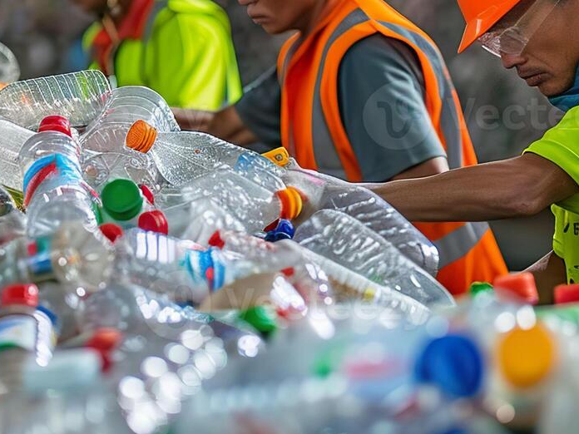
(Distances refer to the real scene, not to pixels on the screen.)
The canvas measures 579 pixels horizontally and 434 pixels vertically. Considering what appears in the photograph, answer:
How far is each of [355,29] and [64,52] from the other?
818 centimetres

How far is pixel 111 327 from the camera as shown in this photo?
181cm

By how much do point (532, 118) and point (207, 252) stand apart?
597 cm

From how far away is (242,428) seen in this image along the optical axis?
1341mm

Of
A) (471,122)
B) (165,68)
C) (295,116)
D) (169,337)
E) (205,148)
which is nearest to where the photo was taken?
(169,337)

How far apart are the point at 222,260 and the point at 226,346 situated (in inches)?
13.6

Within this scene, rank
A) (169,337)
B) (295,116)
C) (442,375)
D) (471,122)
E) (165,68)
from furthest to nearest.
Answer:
(471,122) → (165,68) → (295,116) → (169,337) → (442,375)

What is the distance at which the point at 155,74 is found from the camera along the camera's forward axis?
438 centimetres

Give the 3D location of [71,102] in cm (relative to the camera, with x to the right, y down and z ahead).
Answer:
(-56, -29, 314)

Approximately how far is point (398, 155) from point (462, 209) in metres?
0.62

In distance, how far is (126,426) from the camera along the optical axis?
145 centimetres

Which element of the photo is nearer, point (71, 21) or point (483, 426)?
point (483, 426)

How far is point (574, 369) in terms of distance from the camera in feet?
4.41

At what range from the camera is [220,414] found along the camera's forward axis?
136cm

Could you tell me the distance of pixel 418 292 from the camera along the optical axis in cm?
233

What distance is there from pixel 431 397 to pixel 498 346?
9cm

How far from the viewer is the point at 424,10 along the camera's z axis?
8.95 meters

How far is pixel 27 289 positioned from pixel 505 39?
1176mm

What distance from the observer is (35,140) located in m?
2.41

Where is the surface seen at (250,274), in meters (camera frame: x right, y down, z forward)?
(-0.06, 0.09, 1.97)

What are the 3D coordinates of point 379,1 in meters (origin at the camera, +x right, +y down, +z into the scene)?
(0.25, -0.59, 3.34)

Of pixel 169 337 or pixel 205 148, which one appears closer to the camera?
pixel 169 337

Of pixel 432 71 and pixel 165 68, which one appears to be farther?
pixel 165 68
